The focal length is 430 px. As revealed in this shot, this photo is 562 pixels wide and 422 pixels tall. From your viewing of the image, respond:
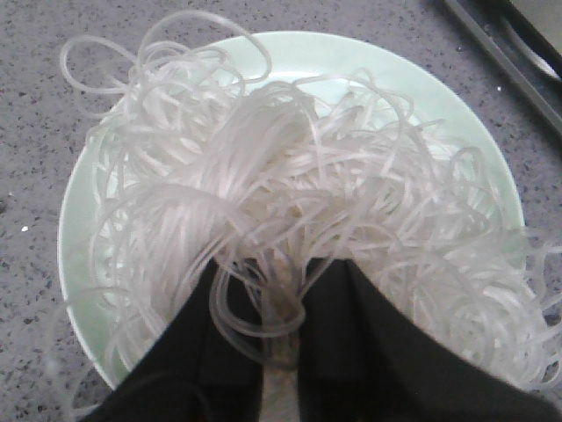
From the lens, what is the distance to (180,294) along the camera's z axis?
123 millimetres

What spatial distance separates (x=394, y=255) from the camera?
0.425 ft

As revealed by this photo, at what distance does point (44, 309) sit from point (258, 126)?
118mm

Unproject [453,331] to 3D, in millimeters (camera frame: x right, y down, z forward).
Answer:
(52, 43, 133)

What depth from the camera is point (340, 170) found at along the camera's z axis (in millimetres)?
139

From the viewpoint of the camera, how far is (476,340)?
13.4 centimetres

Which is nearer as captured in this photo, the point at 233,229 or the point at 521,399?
the point at 521,399

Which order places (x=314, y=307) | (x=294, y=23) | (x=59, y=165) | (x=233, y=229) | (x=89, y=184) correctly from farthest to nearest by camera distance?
(x=294, y=23), (x=59, y=165), (x=89, y=184), (x=233, y=229), (x=314, y=307)

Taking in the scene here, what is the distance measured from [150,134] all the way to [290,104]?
0.053 m

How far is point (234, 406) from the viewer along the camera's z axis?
7.3cm

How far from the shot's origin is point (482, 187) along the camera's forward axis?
0.591 feet

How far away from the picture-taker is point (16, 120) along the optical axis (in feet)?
0.712

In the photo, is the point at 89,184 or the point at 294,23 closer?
the point at 89,184

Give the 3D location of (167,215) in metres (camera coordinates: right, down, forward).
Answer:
(-0.034, 0.007, 0.129)

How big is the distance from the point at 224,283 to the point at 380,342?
0.123ft

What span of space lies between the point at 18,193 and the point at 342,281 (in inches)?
6.56

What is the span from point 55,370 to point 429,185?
15.4cm

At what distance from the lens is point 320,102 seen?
208 millimetres

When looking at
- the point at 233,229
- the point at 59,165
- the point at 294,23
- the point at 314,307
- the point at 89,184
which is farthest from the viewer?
the point at 294,23

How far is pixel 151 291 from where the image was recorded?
0.441 feet

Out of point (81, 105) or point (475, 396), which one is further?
point (81, 105)

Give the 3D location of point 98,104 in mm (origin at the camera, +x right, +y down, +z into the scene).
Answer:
(-93, -44, 221)
